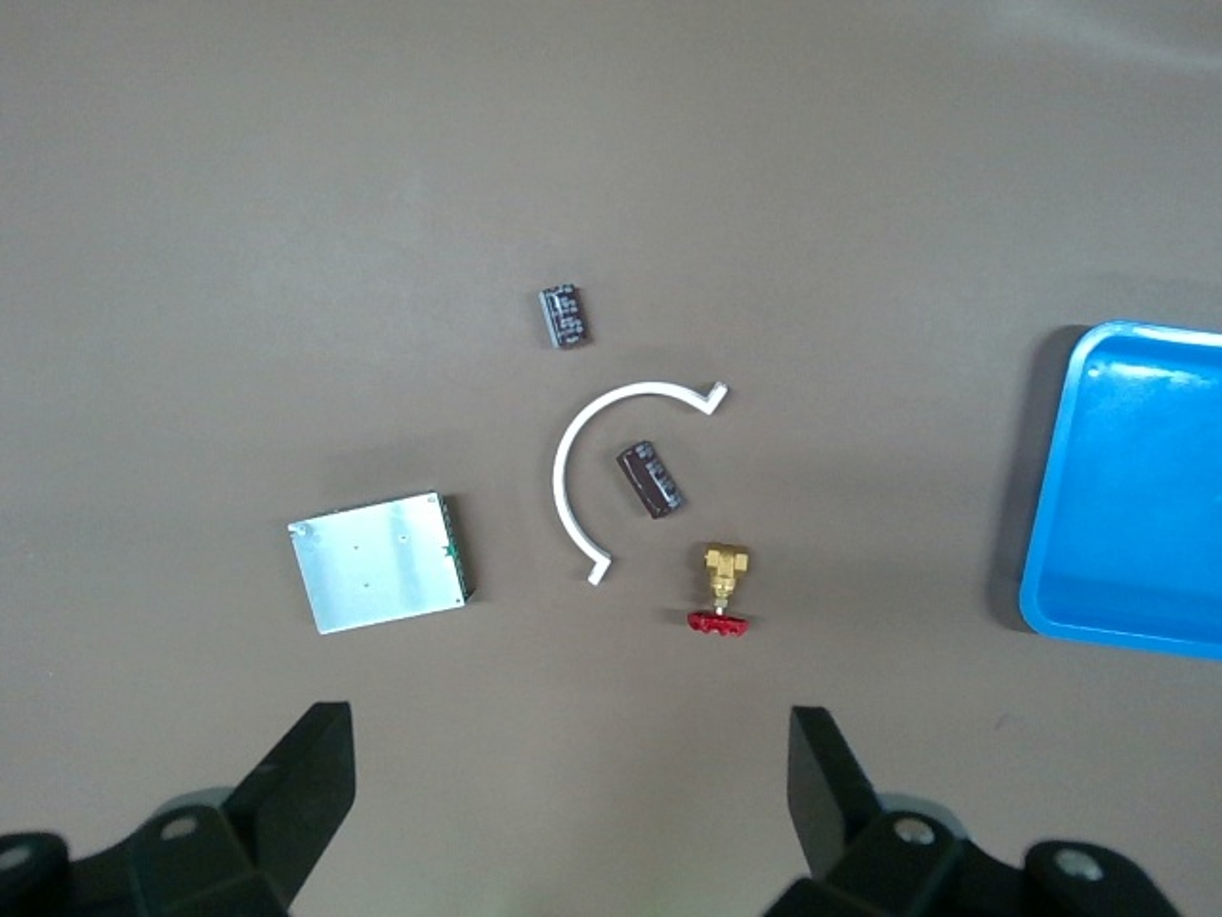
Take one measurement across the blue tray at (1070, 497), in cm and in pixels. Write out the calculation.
True span ≈ 26.1 cm
Opposite edges: (1118, 644), (1158, 327)
Span in the image = √((1158 − 1118)² + (644 − 327)²) = 320 px
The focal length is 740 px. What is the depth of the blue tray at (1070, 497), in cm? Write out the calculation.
Depth = focal length × true span ÷ span in the image = 740 × 26.1 ÷ 320 = 60.4 cm
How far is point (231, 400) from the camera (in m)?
0.637
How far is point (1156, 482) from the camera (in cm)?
62.4
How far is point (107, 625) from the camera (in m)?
0.668
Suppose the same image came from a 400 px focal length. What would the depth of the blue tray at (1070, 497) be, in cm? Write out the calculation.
Depth = focal length × true span ÷ span in the image = 400 × 26.1 ÷ 320 = 32.6 cm
